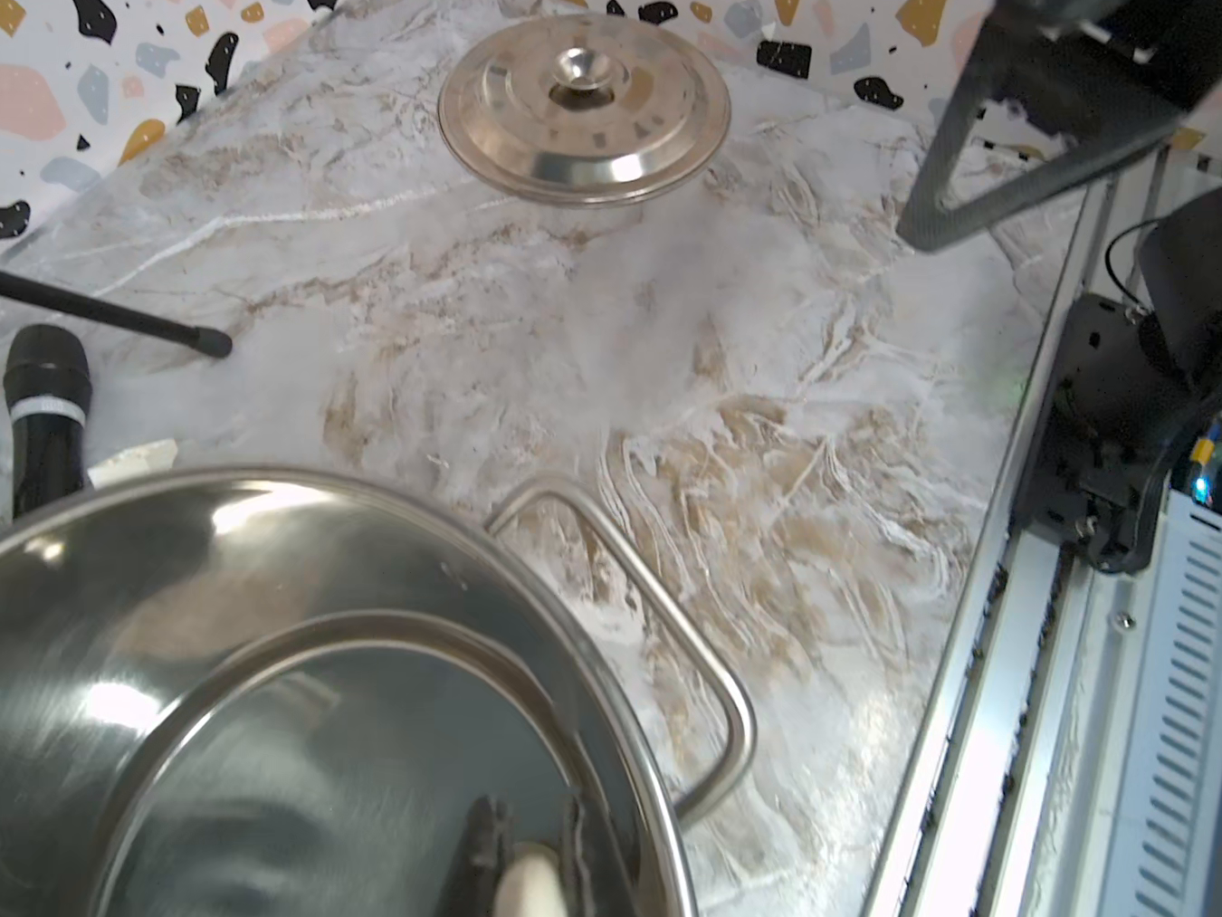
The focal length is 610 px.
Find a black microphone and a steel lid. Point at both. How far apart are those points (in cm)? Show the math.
Black microphone: pixel (46, 383), depth ~ 37.9 cm
Steel lid: pixel (583, 104), depth ~ 53.7 cm
Gap across the image ~ 42.9 cm
Depth gap = 53.7 - 37.9 = 15.8 cm
Total distance = sqrt(gap across the image**2 + depth gap**2) = sqrt(42.9**2 + 15.8**2) = 45.7 cm
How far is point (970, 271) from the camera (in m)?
0.466
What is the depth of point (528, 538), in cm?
36.9
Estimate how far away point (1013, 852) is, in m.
0.293
